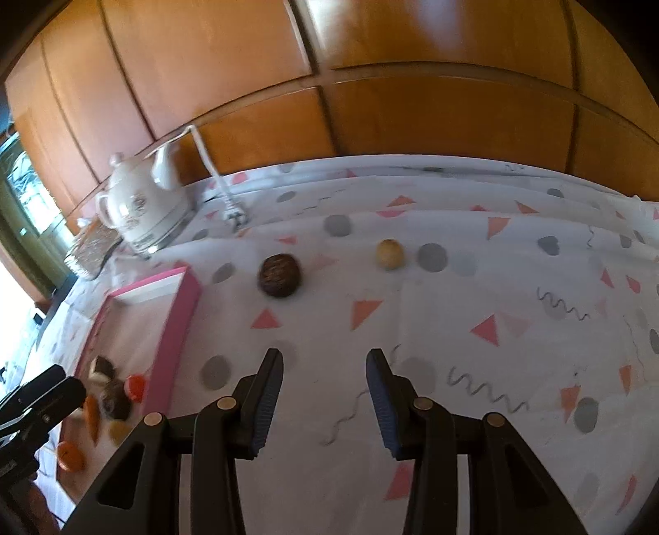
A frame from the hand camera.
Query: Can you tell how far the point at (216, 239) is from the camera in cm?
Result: 28.3
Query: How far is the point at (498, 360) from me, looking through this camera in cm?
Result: 14.6
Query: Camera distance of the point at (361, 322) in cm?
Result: 19.5
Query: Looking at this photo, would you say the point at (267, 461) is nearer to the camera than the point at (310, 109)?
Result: Yes.
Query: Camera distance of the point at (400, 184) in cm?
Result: 29.4
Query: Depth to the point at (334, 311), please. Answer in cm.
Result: 20.7
